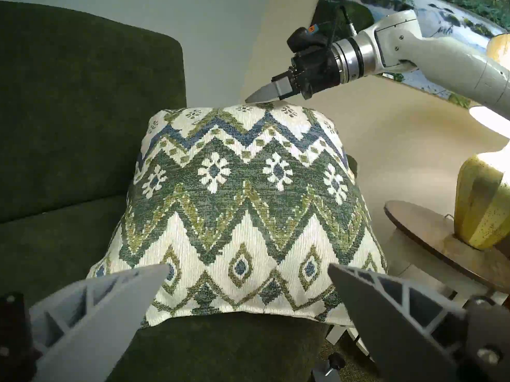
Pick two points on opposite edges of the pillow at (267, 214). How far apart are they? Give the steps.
True size ≈ 33.7 cm
Edge pixels: (123, 215), (369, 214)
Apparent size = √((369 - 123)² + (215 - 214)²) = 246 px
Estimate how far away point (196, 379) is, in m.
0.27
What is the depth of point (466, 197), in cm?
79.3
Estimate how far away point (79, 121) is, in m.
0.49
